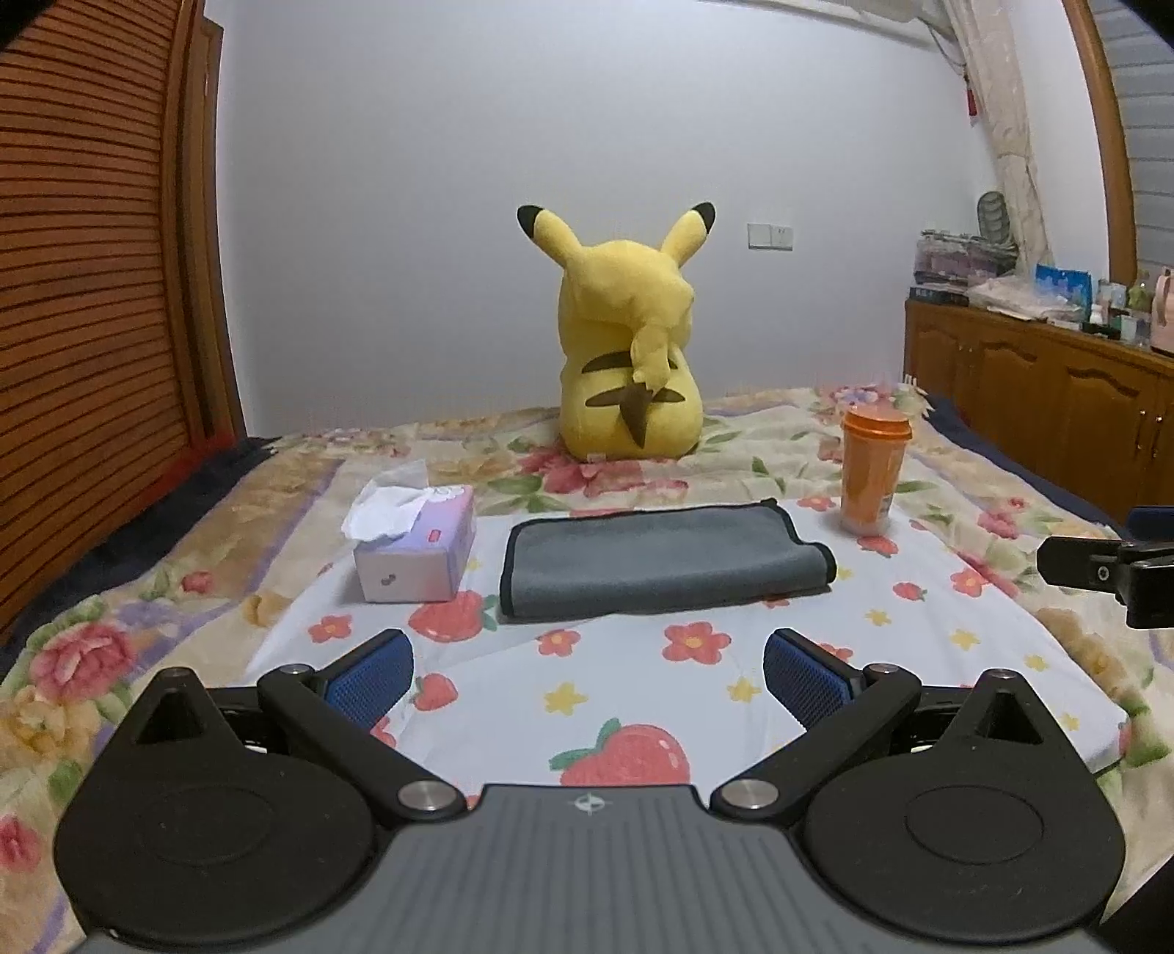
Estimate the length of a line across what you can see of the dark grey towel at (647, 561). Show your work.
Real size: about 30.0 cm
Edge pixels: (503, 574), (826, 546)
Apparent size = sqrt((826 - 503)^2 + (574 - 546)^2) = 324 px
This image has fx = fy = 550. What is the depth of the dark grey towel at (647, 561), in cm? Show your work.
Depth = focal length * real size / apparent size = 550 * 30.0 / 324 = 50.9 cm
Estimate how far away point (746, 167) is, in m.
1.58
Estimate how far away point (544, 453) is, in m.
0.95
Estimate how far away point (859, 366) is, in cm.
189.0
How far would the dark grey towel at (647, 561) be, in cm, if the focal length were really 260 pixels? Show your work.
Depth = focal length * real size / apparent size = 260 * 30.0 / 324 = 24.1 cm
